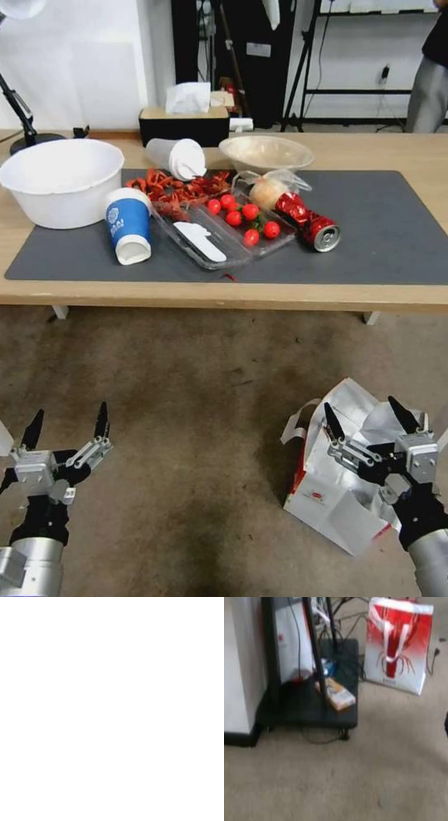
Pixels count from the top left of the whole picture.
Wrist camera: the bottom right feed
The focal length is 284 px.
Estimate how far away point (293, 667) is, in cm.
119.6
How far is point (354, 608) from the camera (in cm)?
225.2
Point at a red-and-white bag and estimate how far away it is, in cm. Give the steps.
Pixel: (396, 645)
Edges: (365, 642), (427, 649)
Size in the image = √((427 - 365)² + (649 - 642)²) = 62 px
Real size ≈ 27.9 cm
Distance = focal length · real size / size in the image = 284 · 27.9 / 62 = 127.8 cm
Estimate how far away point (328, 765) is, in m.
1.039
